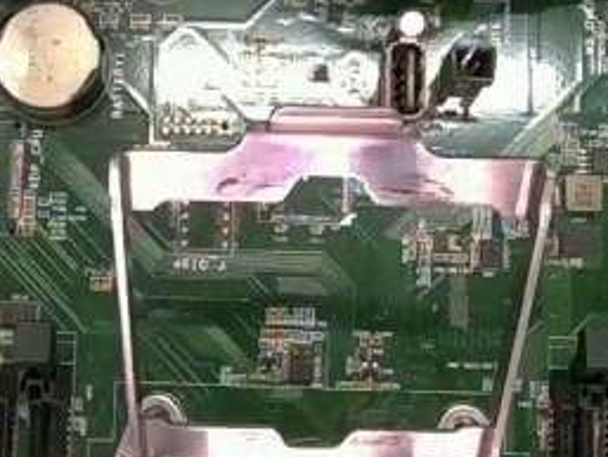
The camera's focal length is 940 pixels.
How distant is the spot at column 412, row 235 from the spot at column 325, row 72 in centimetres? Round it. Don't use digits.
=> Three centimetres.
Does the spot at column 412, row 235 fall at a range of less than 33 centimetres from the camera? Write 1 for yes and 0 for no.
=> 1
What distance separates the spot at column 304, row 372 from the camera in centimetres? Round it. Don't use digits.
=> Seventeen centimetres.
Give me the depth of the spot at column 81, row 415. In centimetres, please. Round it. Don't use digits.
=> Seventeen centimetres.
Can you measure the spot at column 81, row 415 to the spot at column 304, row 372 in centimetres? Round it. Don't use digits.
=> Four centimetres.
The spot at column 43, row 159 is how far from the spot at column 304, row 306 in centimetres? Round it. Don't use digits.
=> Six centimetres.
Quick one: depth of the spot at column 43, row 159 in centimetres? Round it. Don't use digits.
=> Eighteen centimetres.
